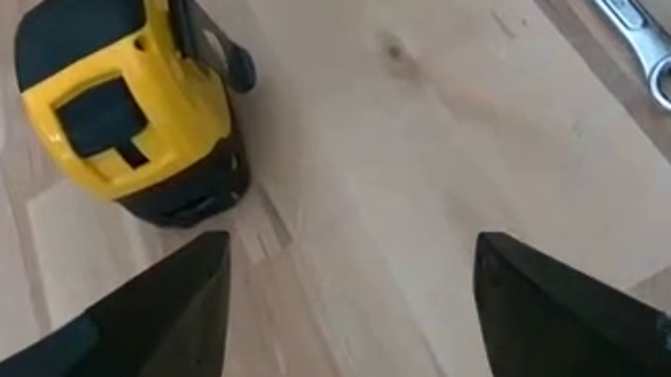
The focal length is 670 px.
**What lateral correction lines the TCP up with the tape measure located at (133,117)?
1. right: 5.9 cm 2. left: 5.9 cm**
2.

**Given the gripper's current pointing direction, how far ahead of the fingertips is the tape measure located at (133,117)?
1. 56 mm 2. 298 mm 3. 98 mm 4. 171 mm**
3.

